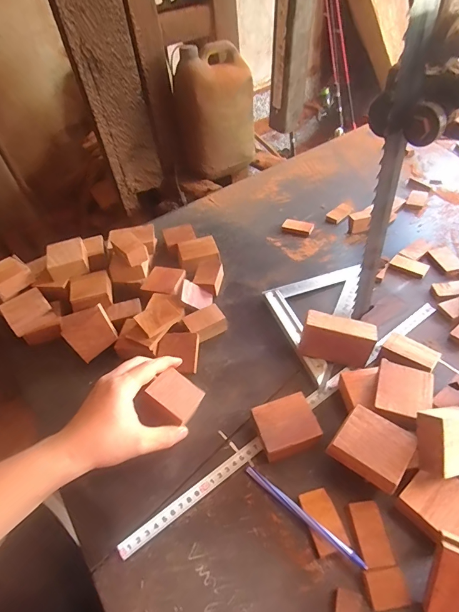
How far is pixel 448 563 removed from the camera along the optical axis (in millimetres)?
303

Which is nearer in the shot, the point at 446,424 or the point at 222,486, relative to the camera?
the point at 446,424

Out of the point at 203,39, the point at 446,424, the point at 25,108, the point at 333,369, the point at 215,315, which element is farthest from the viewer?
the point at 25,108

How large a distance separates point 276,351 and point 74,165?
49.67 inches

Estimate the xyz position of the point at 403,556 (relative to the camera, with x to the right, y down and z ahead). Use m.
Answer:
(0.160, 0.231, 0.348)

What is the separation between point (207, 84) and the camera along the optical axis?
2.788 ft

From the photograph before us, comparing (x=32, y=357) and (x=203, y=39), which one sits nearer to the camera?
(x=203, y=39)

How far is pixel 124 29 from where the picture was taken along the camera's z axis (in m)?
0.762

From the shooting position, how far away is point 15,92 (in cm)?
122.9

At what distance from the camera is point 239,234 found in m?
0.728

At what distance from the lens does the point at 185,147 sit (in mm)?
938

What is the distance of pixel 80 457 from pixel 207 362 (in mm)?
207

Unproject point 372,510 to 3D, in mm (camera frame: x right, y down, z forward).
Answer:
(139, 198, 368)

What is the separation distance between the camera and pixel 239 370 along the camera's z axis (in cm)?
51.2

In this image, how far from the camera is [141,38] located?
817 millimetres

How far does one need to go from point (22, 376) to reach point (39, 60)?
1122mm

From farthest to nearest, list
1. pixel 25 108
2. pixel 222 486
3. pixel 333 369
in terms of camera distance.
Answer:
pixel 25 108 > pixel 333 369 > pixel 222 486

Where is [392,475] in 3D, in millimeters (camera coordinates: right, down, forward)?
(149, 155, 346)

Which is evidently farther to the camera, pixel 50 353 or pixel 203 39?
pixel 50 353

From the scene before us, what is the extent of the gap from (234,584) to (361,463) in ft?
0.528

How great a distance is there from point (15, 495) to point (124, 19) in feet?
2.800

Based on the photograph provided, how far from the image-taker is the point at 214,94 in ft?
2.828

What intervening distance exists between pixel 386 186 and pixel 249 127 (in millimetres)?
648
